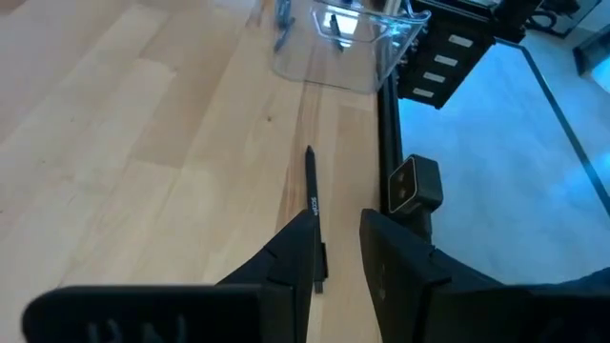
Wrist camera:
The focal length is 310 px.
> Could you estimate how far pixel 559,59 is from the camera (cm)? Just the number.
240
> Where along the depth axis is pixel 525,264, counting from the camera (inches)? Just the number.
49
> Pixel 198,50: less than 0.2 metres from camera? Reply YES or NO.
NO
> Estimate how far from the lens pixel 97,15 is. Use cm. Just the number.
37
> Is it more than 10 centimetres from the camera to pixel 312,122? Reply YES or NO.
YES
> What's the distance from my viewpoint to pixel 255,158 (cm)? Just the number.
30
